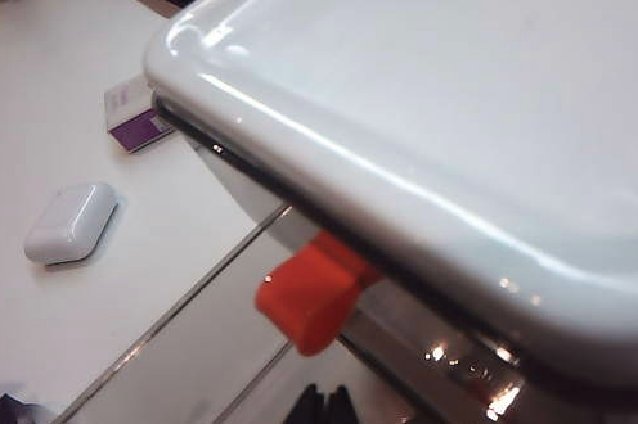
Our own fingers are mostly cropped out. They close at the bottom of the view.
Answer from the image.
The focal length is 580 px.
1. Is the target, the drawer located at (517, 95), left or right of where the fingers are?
right
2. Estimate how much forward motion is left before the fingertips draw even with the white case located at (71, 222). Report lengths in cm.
21.4
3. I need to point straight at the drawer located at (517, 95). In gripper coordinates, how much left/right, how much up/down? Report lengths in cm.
right 2.7 / up 4.9
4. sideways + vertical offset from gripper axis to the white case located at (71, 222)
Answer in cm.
left 17.7 / down 11.7
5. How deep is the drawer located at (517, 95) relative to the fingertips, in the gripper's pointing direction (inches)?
0.6
